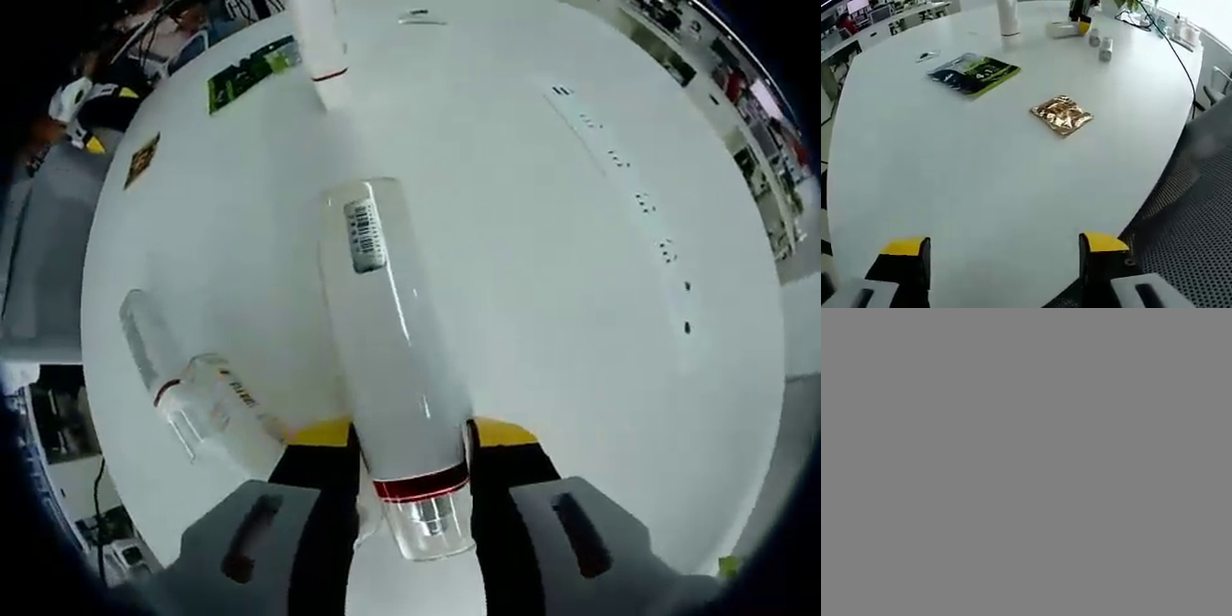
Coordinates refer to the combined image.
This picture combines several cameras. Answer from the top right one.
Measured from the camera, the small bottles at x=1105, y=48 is 14.1 in away.
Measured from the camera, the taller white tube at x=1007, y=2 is 12.3 in away.
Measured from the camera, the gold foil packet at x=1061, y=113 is 9.8 in away.
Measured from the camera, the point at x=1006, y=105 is 10.2 in away.
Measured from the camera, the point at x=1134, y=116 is 9.9 in away.
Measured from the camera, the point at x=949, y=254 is 5.4 in away.
